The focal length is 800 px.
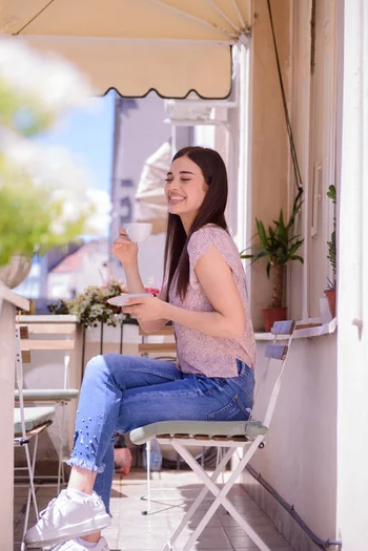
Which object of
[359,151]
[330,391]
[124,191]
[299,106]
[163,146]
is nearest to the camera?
[359,151]

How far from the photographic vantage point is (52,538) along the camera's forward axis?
2.67m

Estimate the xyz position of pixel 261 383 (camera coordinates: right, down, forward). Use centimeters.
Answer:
(44, 62, 460)

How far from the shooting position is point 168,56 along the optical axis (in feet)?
17.4

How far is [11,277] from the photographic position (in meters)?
0.66

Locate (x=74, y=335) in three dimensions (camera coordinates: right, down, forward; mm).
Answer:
(-822, 449, 6024)

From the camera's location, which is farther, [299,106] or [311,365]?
[299,106]

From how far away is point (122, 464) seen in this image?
587cm

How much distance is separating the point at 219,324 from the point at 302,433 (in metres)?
1.00

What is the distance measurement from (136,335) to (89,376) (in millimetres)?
3667

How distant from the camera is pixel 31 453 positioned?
585cm

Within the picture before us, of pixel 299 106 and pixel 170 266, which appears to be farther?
pixel 299 106

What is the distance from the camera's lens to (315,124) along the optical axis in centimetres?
463

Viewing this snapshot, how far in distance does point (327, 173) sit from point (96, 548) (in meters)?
2.30

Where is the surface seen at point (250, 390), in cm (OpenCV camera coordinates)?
(25, 43, 302)

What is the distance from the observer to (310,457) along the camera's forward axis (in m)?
3.35

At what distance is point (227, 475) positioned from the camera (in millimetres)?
5900

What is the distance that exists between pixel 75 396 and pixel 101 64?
7.27 ft

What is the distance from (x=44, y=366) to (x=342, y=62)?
3811 millimetres

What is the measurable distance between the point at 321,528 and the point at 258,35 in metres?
3.48

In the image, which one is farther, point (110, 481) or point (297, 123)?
point (297, 123)

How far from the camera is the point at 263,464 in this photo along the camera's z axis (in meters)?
4.68

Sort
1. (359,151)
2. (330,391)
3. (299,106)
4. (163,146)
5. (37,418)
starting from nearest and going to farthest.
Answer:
(359,151) < (330,391) < (37,418) < (299,106) < (163,146)
